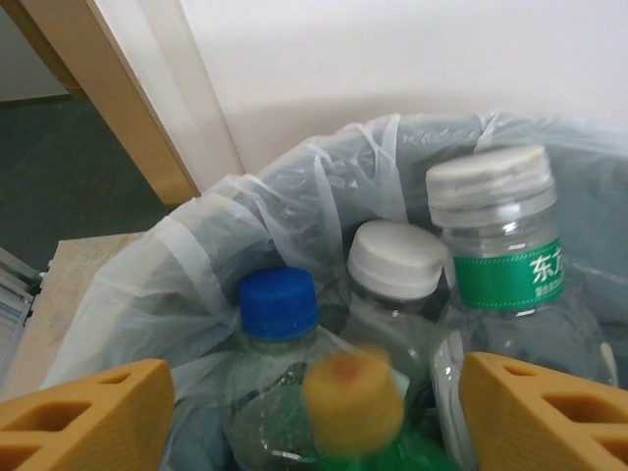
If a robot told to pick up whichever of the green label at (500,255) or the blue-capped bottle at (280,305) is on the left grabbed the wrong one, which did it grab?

The green label.

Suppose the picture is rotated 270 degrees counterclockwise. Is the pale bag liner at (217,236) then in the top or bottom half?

Top.

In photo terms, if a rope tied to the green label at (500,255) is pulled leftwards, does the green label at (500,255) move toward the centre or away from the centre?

Toward the centre.

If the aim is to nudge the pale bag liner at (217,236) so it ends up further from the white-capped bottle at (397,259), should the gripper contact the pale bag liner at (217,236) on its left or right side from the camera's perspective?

Right.

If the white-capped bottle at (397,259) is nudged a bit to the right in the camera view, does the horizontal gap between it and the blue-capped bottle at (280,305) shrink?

No.

